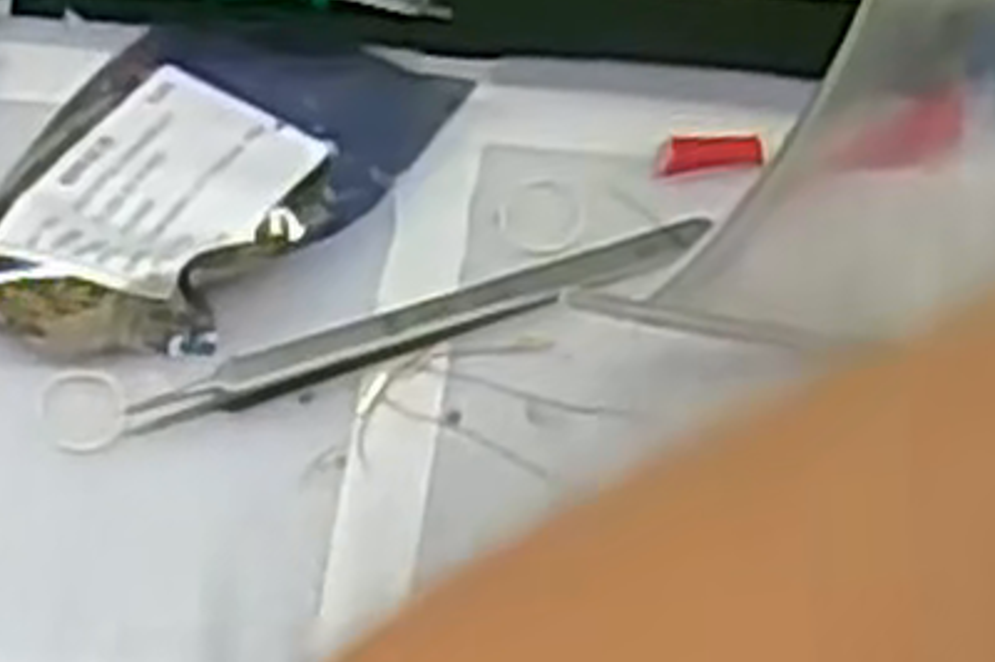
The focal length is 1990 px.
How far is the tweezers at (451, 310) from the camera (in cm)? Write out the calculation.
Opposite edges: (119, 425), (708, 226)
True size parallel to the image plane ≈ 14.6 cm
Apparent size = √((708 − 119)² + (425 − 226)²) = 622 px
Distance = focal length × true size / apparent size = 1990 × 14.6 / 622 = 46.7 cm
